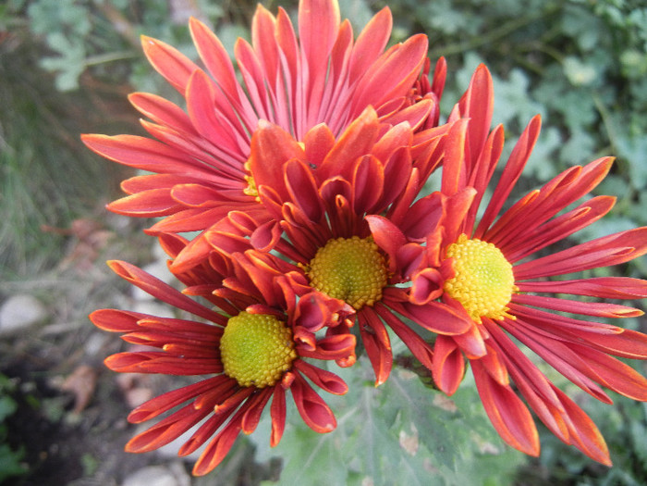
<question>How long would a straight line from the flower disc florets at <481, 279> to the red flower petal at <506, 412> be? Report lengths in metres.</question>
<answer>Best guess: 0.026m.</answer>
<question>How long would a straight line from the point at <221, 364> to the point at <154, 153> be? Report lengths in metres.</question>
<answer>Best guess: 0.044m.</answer>
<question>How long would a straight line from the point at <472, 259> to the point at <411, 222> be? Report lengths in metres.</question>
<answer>Best guess: 0.016m.</answer>
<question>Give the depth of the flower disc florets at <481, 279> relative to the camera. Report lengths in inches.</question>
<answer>It's 4.6in away.</answer>
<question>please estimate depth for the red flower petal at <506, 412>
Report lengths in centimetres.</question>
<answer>The camera is 10.1cm from the red flower petal at <506, 412>.</answer>
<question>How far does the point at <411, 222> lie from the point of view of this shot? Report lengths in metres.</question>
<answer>The depth is 0.112m.</answer>
